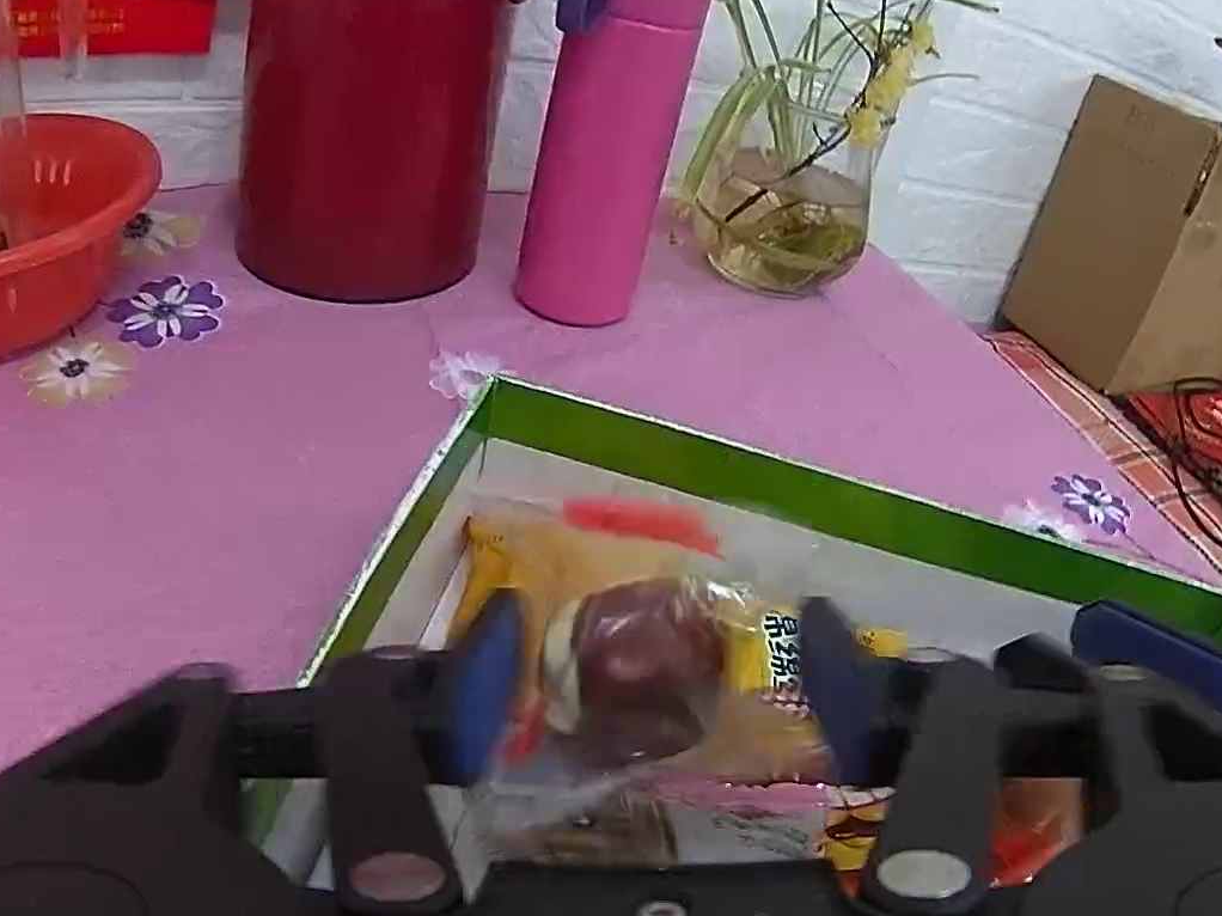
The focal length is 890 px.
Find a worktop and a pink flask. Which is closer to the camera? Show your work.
Worktop: pixel (40, 521), depth ≈ 25.3 cm
Pink flask: pixel (612, 123), depth ≈ 38.8 cm
Depths: 25.3 < 38.8
Closer: worktop
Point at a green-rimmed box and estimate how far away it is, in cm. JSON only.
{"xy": [862, 499], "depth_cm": 26.8}
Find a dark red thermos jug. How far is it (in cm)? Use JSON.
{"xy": [399, 2], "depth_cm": 35.4}
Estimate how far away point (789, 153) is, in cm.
49.5
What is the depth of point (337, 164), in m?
0.38
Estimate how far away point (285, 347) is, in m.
0.37
